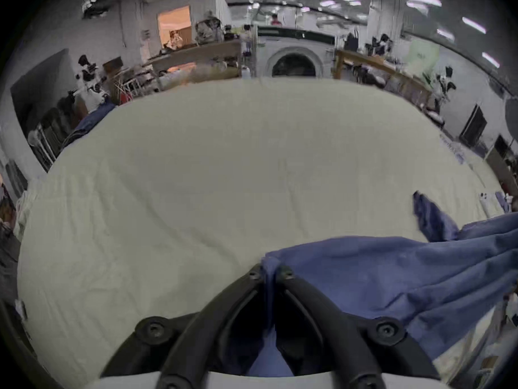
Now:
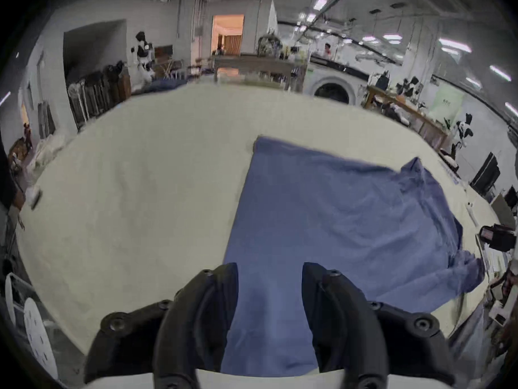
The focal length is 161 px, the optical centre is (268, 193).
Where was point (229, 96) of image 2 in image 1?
[145, 117]
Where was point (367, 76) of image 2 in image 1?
[331, 38]
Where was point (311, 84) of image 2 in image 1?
[266, 60]
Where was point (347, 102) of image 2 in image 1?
[313, 73]
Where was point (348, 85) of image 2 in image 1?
[311, 52]
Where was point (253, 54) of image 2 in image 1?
[193, 44]
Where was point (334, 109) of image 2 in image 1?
[295, 90]
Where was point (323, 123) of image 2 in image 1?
[273, 125]
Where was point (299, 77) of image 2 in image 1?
[252, 55]
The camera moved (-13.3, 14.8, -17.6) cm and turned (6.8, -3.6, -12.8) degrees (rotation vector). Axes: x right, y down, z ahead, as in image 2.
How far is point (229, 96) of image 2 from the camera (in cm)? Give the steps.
In image 1: (145, 117)
Lens distortion: too large to triangulate
Depth ≈ 59.3 cm
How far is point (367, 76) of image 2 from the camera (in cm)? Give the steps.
In image 1: (331, 38)
Lens distortion: too large to triangulate
Depth ≈ 101.2 cm
